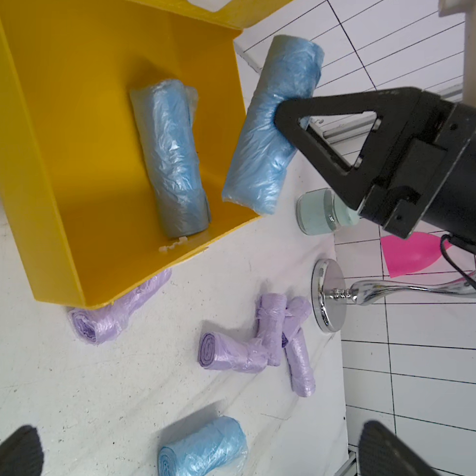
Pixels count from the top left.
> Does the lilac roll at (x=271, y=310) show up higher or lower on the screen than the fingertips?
higher
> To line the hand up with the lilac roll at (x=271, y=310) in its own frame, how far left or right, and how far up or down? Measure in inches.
right by 4.7 inches and down by 8.0 inches
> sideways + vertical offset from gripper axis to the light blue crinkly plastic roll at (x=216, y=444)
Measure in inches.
right by 1.1 inches and down by 9.8 inches
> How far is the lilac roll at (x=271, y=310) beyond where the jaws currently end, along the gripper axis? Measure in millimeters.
328 millimeters
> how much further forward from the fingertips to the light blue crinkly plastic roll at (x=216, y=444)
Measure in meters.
0.165 meters
